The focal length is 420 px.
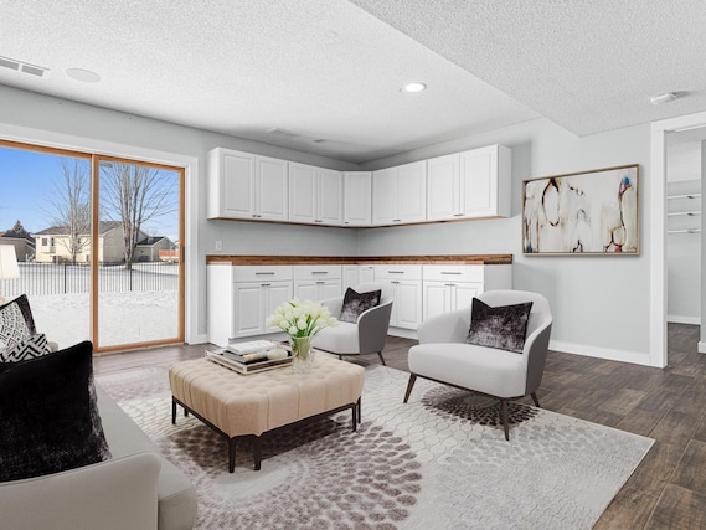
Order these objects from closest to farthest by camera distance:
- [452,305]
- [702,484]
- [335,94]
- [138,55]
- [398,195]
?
[702,484] → [138,55] → [335,94] → [452,305] → [398,195]

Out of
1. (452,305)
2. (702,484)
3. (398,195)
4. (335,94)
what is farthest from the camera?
(398,195)

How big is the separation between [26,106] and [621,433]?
5260 mm

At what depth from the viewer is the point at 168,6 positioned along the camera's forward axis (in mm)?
2509

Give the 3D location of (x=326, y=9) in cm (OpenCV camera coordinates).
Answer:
(-16, -155, 253)

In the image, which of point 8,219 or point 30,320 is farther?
point 8,219

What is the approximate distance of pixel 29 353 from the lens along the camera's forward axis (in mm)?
1120

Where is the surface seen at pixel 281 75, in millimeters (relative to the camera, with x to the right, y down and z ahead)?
(-596, -1568, 3437)

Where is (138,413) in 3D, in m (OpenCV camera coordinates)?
(-1.37, 0.95, 2.66)

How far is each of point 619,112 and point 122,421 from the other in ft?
14.1

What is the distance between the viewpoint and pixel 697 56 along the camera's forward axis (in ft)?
8.86

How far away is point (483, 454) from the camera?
2118mm

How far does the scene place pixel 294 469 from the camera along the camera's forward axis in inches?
77.3

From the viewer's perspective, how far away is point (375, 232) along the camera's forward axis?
251 inches

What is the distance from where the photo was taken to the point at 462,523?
158cm

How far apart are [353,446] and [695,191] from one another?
7.15 metres

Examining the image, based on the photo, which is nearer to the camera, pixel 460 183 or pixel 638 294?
pixel 638 294

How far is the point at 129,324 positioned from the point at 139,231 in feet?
3.41

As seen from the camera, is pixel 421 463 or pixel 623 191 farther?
pixel 623 191

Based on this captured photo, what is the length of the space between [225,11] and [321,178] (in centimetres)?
321

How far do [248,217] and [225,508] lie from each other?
148 inches

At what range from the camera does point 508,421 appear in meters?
2.40

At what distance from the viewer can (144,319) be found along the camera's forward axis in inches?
184
